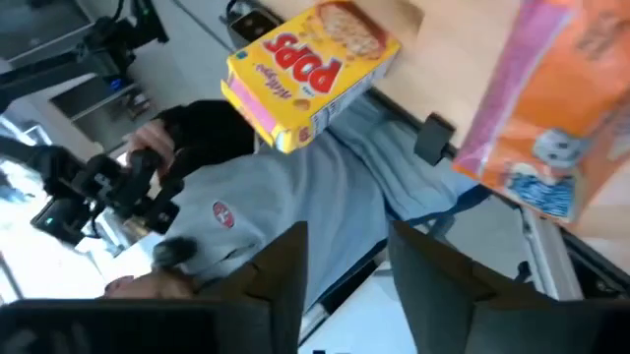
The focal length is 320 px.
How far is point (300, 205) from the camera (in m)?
0.630
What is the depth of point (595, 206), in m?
0.212
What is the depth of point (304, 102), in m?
0.220
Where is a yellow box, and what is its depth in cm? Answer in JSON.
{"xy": [300, 73], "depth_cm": 22.7}
